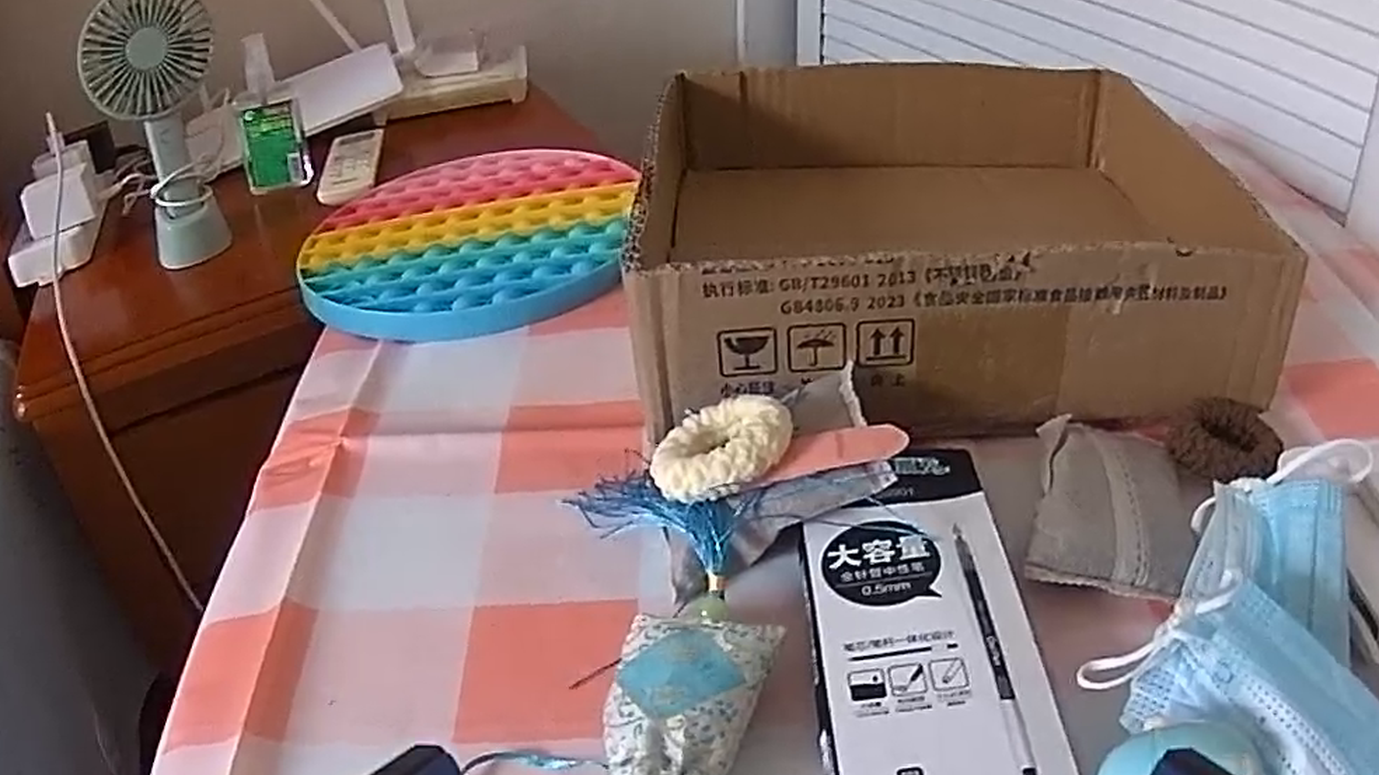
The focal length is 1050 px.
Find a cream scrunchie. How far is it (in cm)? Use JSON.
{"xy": [722, 446], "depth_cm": 32.2}
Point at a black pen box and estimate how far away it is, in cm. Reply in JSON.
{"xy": [939, 677], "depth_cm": 28.6}
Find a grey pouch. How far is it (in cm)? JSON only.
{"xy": [1103, 516], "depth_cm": 33.8}
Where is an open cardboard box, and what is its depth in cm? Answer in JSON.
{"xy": [967, 313], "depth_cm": 36.3}
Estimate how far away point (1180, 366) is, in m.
0.39
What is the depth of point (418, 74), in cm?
85.3
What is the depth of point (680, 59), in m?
1.10
